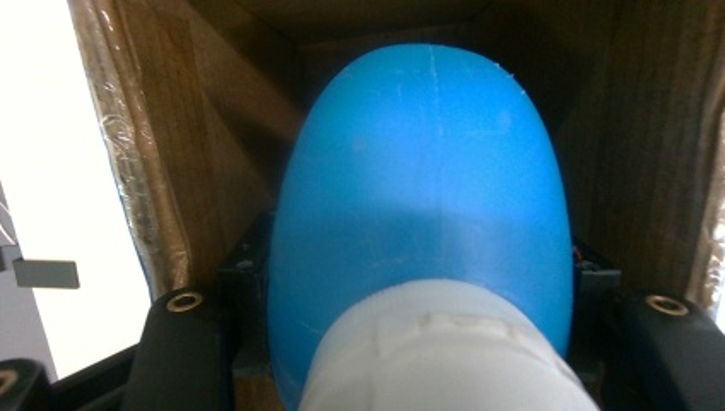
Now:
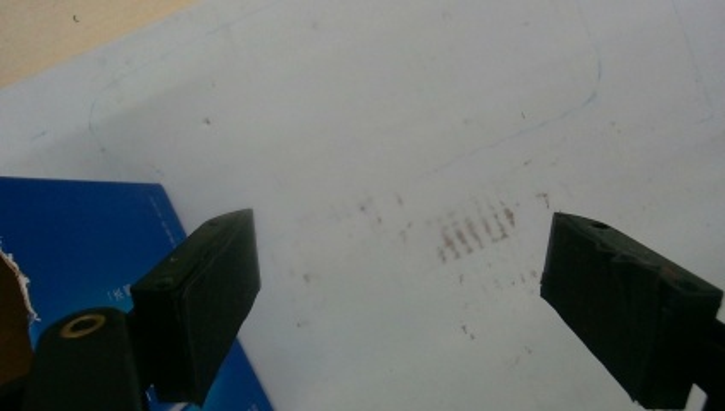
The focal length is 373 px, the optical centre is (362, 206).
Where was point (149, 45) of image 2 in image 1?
out of view
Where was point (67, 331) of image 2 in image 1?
on the gripper
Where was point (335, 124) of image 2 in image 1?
out of view
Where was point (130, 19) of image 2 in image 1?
out of view
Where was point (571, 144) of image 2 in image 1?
out of view
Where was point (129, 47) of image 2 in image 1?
out of view
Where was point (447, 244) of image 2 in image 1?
out of view
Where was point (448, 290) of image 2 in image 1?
out of view
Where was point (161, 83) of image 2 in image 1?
out of view
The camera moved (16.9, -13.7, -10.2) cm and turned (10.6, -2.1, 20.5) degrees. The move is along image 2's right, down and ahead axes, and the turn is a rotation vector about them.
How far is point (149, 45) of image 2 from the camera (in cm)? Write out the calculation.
Same point in image 1: out of view, so can't triangulate
Depth by eye: about 31.0 cm
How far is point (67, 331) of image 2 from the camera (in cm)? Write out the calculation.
Same point in image 1: it moves with the camera, so can't triangulate
Depth by eye: about 6.0 cm
